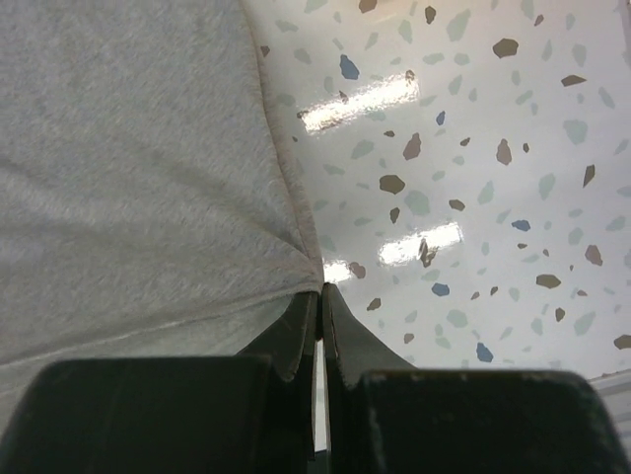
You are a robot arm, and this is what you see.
| the spot at pixel (132, 118) depth | 29.8 centimetres |
| the spot at pixel (514, 248) camera depth | 33.1 centimetres |
| the spot at pixel (38, 274) distance from viewpoint | 30.7 centimetres |
| the spot at pixel (511, 367) distance from viewpoint | 34.6 centimetres |
| distance between the spot at pixel (132, 118) and the spot at pixel (514, 248) | 32.9 centimetres |
| viewer distance to the spot at pixel (226, 322) | 29.4 centimetres |
| the spot at pixel (583, 22) observed depth | 29.3 centimetres |
| 3D dist the spot at pixel (226, 322) to the spot at pixel (583, 22) | 35.6 centimetres |
